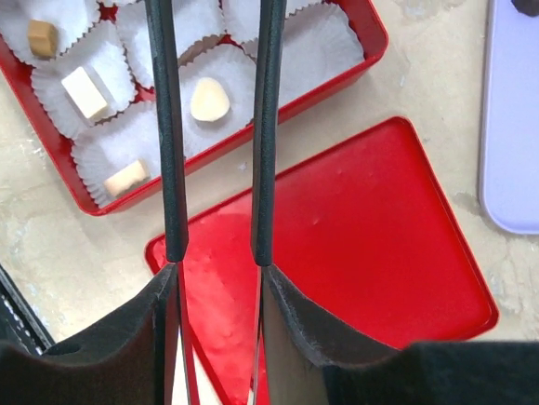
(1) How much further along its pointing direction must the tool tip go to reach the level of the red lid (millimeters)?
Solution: Roughly 121 millimetres
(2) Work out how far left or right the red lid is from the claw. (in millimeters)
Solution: 128 millimetres to the right
